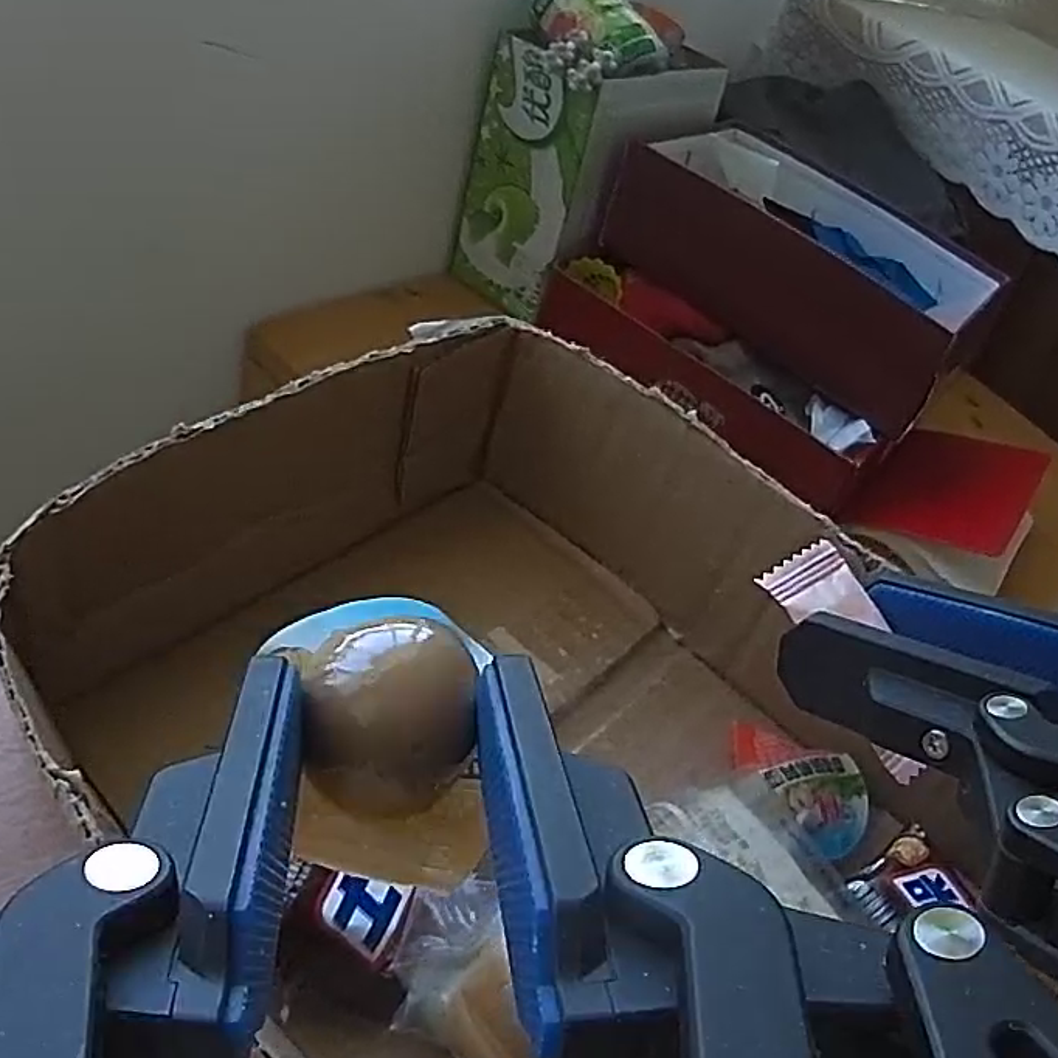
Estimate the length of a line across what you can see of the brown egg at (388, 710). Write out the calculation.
True size ≈ 2.6 cm
Opposite edges: (376, 619), (402, 813)
Size in pixels = √((402 - 376)² + (813 - 619)²) = 196 px
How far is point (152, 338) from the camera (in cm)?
73.2
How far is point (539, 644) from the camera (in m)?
0.254
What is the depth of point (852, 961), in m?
0.067
